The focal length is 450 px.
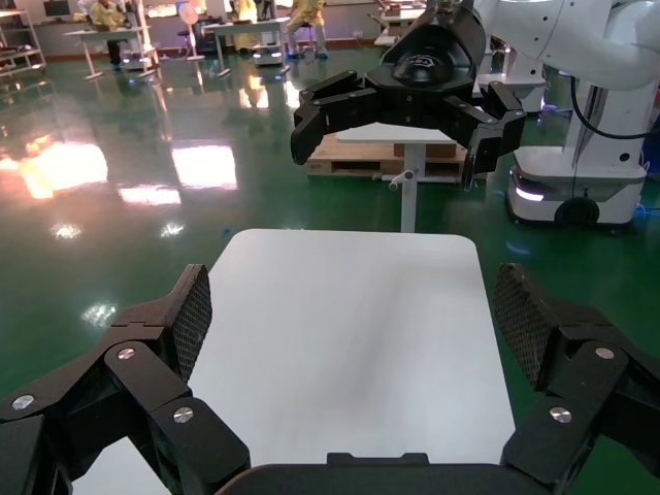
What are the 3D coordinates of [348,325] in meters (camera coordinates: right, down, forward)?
(0.031, 0.136, 0.786)

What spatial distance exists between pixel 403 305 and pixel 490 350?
0.167m

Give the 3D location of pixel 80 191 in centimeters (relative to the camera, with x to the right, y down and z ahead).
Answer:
(-170.3, -38.4, 300.6)

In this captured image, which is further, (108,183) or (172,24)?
(172,24)

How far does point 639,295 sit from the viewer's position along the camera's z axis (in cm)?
189.3

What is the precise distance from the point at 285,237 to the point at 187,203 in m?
2.056

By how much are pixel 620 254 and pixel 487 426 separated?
76.33 inches

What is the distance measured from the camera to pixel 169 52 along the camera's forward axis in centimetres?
604.5

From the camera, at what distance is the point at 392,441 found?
589 mm

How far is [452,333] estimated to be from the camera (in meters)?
0.751

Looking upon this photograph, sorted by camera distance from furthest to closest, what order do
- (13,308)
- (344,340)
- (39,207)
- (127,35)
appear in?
(127,35)
(39,207)
(13,308)
(344,340)

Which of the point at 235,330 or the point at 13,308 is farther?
the point at 13,308

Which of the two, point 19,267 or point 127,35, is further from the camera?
point 127,35

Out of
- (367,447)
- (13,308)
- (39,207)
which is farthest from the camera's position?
(39,207)

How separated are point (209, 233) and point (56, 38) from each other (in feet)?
17.903

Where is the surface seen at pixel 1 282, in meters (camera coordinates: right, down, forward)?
(-1.664, 0.175, 2.202)

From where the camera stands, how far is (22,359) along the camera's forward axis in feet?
5.917

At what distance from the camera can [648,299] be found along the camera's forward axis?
1877mm

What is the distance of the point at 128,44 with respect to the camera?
5790mm

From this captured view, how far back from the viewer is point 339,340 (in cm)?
75.4

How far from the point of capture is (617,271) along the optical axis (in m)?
2.025

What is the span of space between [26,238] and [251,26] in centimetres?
381.2

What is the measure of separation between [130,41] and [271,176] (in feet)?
13.001
